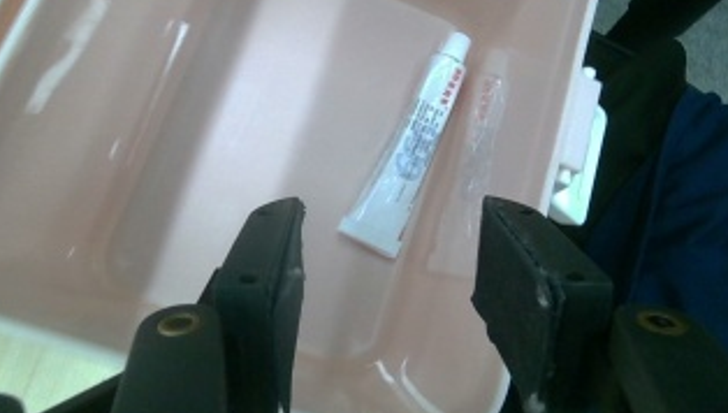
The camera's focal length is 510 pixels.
Q: The point at [638, 328] and the pink box @ [84, 161]: which is further from the camera?
A: the pink box @ [84, 161]
Q: What's the depth to the white tube @ [406, 142]?
A: 10.5 inches
Q: At what distance from the camera does the point at [239, 286] appear?
A: 2.8 inches
Q: how far is the point at [518, 358] from the white tube @ [406, 142] in real life
A: 7.6 inches
Q: What's the camera's distance to the point at [163, 277]?
A: 9.6 inches
Q: I want to know how far the point at [566, 388] is from the camera.
A: 3.0 inches
